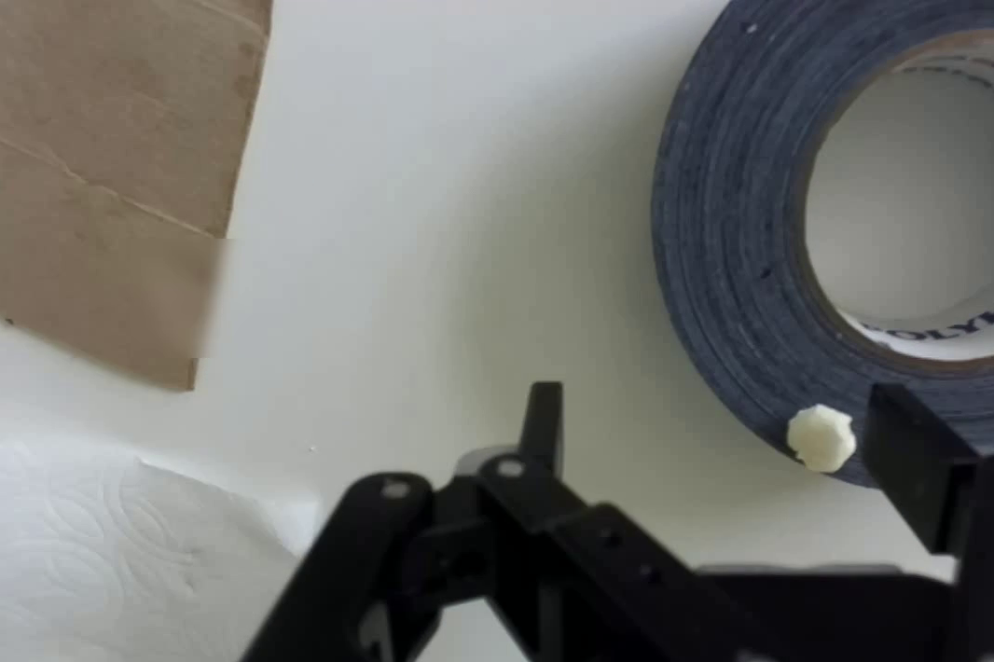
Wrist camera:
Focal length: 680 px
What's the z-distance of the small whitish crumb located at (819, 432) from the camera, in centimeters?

17.6 cm

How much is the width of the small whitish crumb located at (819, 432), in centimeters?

1.7 cm

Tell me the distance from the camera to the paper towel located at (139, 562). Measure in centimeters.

28.8 cm

